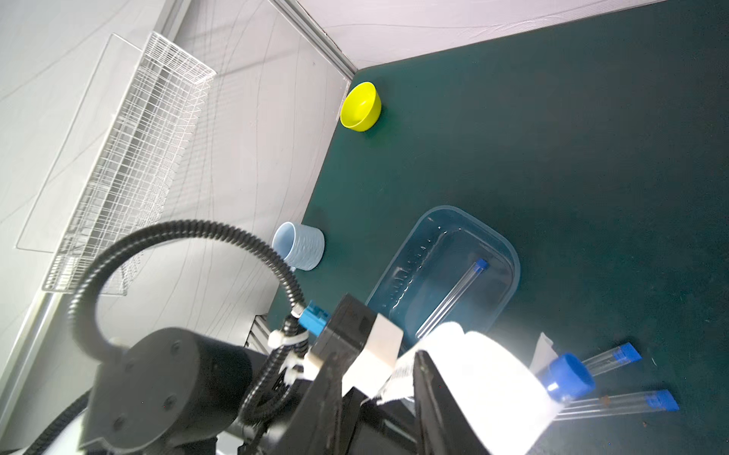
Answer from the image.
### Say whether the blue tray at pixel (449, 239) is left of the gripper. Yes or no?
No.

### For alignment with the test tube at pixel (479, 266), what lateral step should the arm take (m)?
0.160 m right.

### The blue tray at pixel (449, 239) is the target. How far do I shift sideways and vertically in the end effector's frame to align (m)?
0.128 m right, 0.129 m down.

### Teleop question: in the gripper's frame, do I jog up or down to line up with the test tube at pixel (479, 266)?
Down.

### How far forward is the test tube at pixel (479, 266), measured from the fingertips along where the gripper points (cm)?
25.6 cm.

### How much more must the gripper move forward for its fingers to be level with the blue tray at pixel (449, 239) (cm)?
31.4 cm.

